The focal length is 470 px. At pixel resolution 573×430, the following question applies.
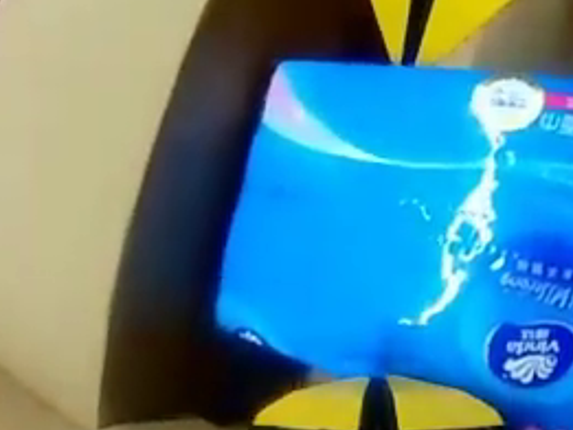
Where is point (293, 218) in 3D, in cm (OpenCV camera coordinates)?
(0.2, 0.1, 14.1)

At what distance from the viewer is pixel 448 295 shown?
0.111 meters

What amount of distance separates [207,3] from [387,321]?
0.362 ft

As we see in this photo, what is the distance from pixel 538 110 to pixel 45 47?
17.8 centimetres

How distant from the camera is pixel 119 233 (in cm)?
13.3

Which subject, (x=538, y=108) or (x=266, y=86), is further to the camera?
(x=266, y=86)

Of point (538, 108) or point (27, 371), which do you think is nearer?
point (538, 108)

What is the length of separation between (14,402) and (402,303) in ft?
0.433

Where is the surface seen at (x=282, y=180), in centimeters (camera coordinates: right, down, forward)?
(-0.1, -1.1, 14.4)

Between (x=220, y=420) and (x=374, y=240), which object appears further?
(x=220, y=420)

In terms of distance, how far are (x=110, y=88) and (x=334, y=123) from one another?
0.076 metres

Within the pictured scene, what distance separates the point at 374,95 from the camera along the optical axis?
0.130 metres

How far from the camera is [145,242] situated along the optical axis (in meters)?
0.137

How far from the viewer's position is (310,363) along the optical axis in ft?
0.438

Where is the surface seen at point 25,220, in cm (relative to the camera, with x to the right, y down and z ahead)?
(-9.5, 0.4, 14.8)

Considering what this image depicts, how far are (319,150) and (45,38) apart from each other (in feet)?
0.409

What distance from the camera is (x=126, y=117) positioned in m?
0.139

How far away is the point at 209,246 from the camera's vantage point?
156 millimetres

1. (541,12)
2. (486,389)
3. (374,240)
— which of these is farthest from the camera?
(541,12)

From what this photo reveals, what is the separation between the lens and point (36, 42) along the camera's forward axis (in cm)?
16.3

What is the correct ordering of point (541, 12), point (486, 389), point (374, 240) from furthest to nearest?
1. point (541, 12)
2. point (374, 240)
3. point (486, 389)

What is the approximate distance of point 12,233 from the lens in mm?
149

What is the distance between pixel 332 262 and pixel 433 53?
2.68 inches
